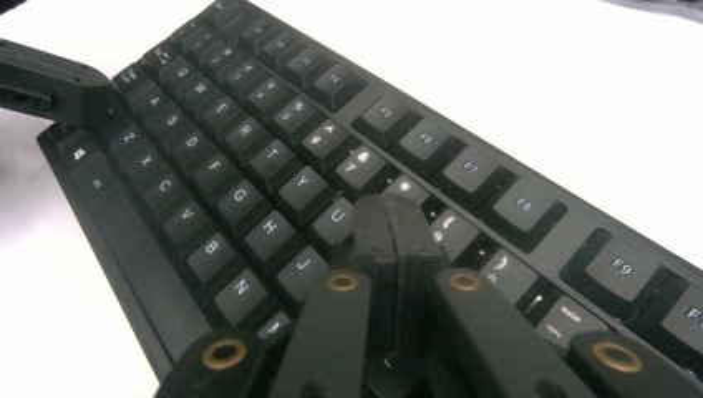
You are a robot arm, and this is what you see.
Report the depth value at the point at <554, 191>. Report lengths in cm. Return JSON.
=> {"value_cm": 11}
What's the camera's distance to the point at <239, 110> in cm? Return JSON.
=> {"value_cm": 15}
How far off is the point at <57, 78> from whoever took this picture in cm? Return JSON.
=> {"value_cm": 15}
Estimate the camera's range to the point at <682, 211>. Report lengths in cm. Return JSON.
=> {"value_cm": 12}
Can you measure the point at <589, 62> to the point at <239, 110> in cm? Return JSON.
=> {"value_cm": 15}
